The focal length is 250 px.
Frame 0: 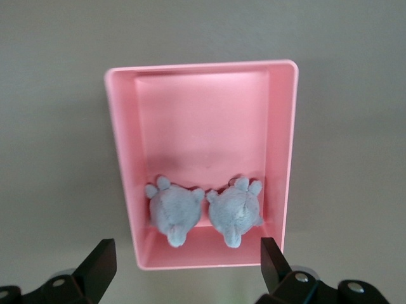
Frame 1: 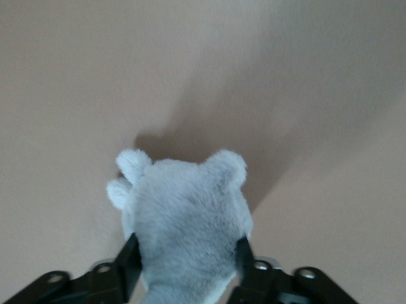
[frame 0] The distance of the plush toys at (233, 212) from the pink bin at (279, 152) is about 0.13m.
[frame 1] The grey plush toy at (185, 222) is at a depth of 0.14m.
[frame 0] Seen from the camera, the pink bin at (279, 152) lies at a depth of 0.38m.
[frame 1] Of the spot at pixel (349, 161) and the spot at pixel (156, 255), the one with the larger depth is the spot at pixel (349, 161).
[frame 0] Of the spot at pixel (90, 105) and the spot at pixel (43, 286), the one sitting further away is the spot at pixel (90, 105).
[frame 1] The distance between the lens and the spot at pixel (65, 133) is 0.19m.
